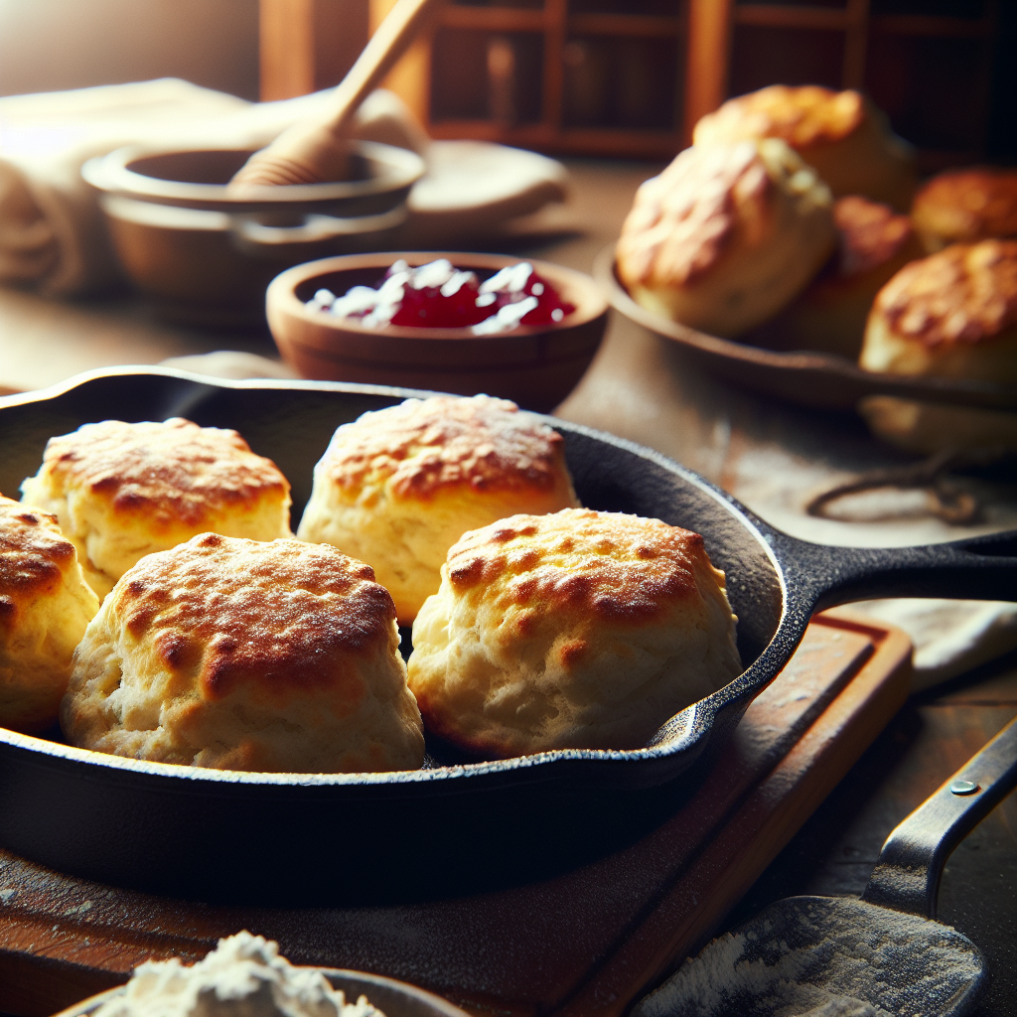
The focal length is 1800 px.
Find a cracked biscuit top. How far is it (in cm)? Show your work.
Position in the image: (254, 612)
Edges: (116, 606), (394, 617)
Size in the image = sqrt((394 - 116)^2 + (617 - 606)^2) = 278 px
Actual size ≈ 6.1 cm
Depth = focal length * actual size / size in the image = 1800 * 6.1 / 278 = 39.5 cm
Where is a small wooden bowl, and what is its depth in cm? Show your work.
Position in the image: (437, 349)
Edges: (269, 319), (596, 349)
Size in the image = sqrt((596 - 269)^2 + (349 - 319)^2) = 328 px
Actual size ≈ 10.6 cm
Depth = focal length * actual size / size in the image = 1800 * 10.6 / 328 = 58.2 cm
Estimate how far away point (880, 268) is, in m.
0.638
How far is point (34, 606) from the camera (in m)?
0.400
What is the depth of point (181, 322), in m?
0.722
